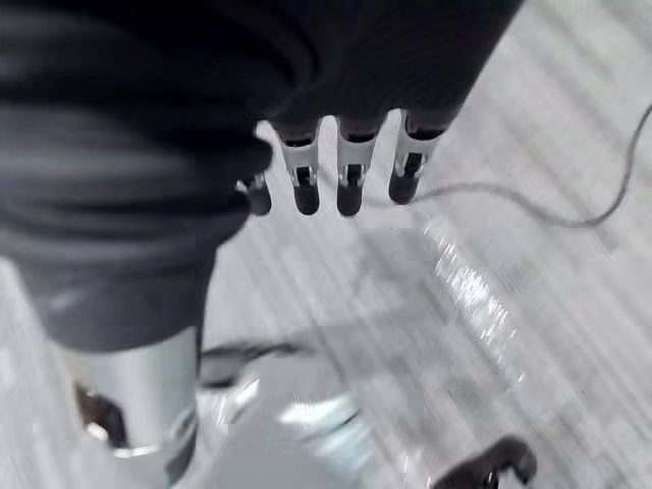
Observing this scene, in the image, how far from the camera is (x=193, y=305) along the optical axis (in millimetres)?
79

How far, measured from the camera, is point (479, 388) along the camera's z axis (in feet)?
1.89

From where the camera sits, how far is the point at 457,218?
24.92 inches

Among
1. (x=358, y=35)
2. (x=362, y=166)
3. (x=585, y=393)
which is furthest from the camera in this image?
(x=585, y=393)

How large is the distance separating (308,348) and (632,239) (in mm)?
612

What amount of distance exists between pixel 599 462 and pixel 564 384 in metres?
0.13

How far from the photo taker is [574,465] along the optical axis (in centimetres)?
52.5

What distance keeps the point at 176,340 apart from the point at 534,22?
0.92m

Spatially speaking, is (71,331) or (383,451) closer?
(71,331)

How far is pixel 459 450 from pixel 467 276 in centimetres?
30.6

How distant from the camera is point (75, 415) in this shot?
2.331 ft

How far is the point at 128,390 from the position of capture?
0.354ft

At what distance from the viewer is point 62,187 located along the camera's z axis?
0.06 metres

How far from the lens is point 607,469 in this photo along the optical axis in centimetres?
51.3

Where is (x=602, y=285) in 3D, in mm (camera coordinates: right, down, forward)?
(506, 43, 562)

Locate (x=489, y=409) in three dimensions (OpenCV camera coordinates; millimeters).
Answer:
(312, 259, 568)

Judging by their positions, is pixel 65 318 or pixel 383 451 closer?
pixel 65 318

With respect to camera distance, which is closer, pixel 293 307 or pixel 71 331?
pixel 71 331

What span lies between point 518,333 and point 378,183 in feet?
1.25

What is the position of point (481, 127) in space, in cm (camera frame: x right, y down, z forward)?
(34.4, -26.8, 65.4)

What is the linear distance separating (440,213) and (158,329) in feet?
2.08

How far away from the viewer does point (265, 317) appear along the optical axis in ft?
2.22

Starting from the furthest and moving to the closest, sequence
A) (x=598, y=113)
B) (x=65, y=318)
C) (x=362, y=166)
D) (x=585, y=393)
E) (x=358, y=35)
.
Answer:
(x=598, y=113), (x=585, y=393), (x=362, y=166), (x=65, y=318), (x=358, y=35)
